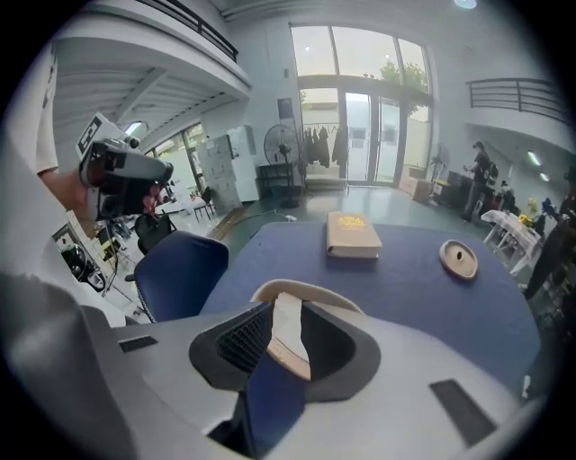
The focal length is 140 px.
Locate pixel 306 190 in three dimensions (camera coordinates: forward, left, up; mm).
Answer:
(3339, -477, 1072)

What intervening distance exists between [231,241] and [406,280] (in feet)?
6.931

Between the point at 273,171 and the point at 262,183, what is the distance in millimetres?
394

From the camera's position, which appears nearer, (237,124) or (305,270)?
(305,270)

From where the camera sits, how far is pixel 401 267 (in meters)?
0.339

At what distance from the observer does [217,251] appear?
0.626 metres

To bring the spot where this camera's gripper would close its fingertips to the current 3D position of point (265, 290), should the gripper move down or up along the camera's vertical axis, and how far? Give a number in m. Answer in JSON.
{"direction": "down", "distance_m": 0.062}

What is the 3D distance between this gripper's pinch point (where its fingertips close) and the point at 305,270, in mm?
284

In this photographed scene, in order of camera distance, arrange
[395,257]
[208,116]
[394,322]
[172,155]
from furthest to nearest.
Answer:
[172,155] > [208,116] > [395,257] > [394,322]

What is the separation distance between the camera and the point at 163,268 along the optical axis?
0.386 metres

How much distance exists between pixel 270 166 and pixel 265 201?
820mm

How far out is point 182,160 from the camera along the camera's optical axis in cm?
324.2

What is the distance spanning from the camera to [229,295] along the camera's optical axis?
32.9 centimetres

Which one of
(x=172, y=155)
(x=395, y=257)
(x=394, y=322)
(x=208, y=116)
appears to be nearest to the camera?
(x=394, y=322)

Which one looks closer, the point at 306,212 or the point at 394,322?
the point at 394,322

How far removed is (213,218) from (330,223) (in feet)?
10.468

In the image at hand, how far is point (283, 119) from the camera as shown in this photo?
7.992 ft

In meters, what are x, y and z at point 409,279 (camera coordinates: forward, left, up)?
(0.300, -0.354, -0.136)

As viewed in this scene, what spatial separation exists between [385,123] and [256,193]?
11.887 ft

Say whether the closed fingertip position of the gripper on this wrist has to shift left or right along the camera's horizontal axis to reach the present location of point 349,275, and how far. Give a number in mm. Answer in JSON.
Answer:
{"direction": "right", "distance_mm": 180}

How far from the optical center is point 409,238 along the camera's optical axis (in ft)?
1.384

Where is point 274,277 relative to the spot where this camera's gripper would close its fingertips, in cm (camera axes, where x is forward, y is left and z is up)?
(26.3, 2.9, -7.2)

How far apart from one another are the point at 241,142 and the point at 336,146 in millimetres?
2095

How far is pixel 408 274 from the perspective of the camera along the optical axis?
315mm

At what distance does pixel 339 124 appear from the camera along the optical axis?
250.2cm

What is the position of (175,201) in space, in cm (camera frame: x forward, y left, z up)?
(354.7, 361.2, 100.4)

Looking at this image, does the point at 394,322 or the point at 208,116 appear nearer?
the point at 394,322
